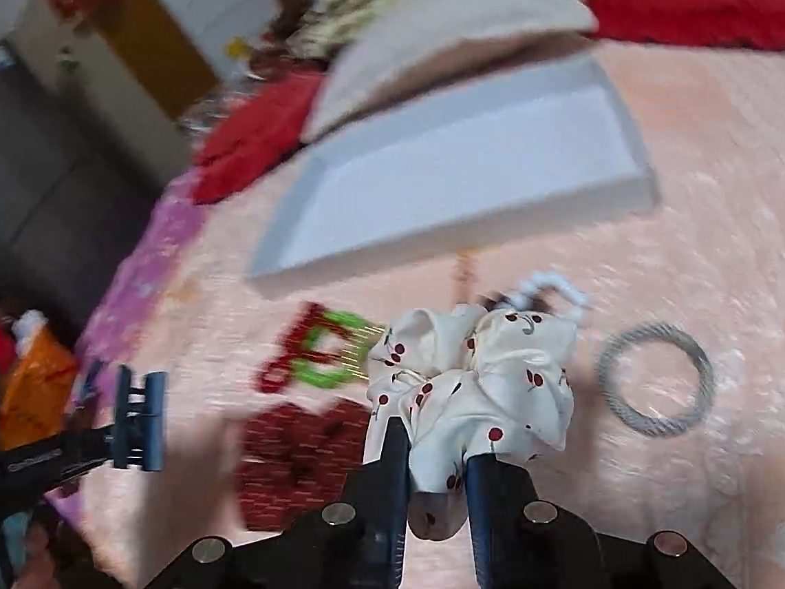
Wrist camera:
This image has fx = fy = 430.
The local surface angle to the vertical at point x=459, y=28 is 57 deg.
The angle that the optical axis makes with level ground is 39 deg.
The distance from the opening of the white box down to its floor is 2.9 cm.
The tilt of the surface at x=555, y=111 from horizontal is 1 deg.
